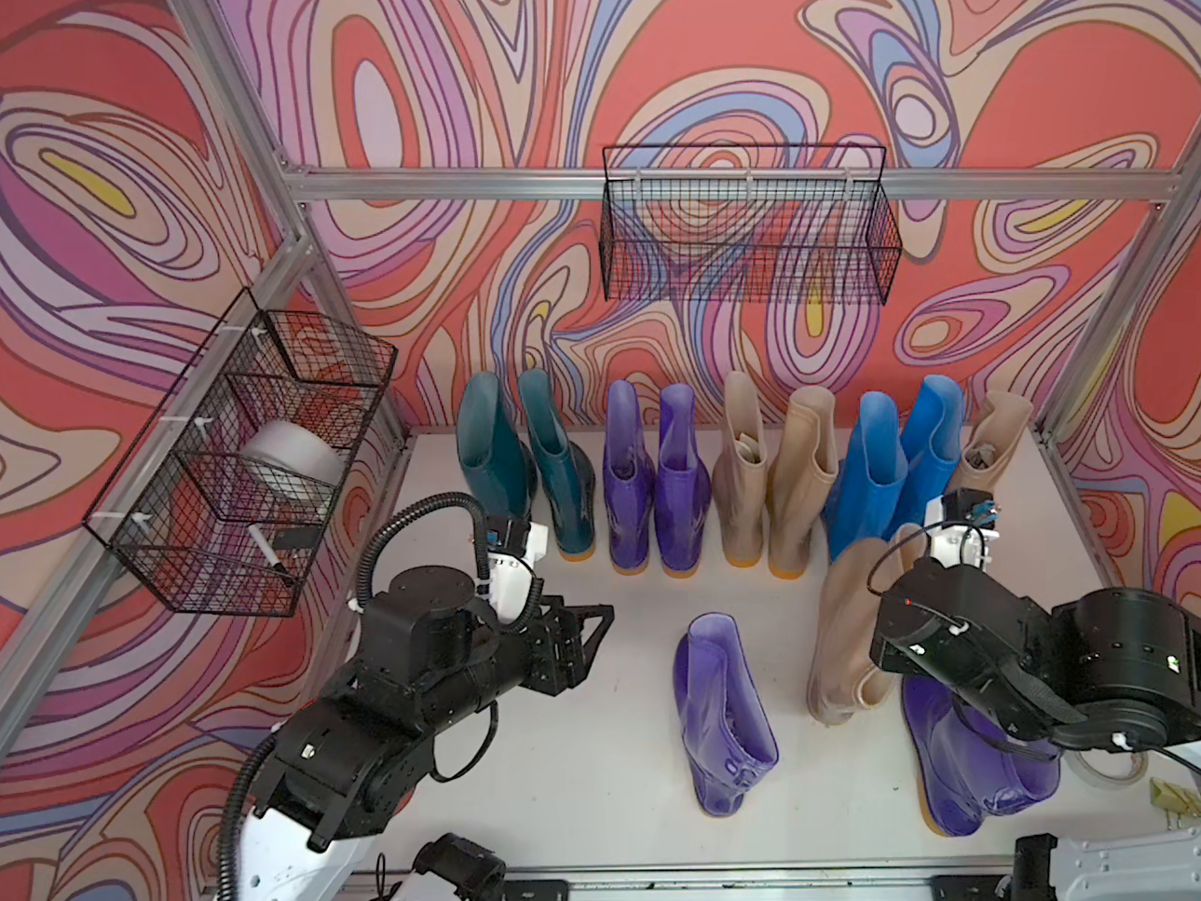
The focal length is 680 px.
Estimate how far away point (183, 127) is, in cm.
75.3
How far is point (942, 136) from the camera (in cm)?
89.8
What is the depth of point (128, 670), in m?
0.676
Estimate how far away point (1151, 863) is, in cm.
55.7
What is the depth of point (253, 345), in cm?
81.2
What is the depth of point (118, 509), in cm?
63.7
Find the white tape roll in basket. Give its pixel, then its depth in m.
(289, 445), 0.749 m
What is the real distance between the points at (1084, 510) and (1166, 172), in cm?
52.6
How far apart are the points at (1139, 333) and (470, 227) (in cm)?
100.6
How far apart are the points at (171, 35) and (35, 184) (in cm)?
28.2
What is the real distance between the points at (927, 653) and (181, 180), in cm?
89.2
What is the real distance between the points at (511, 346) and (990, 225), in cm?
76.2
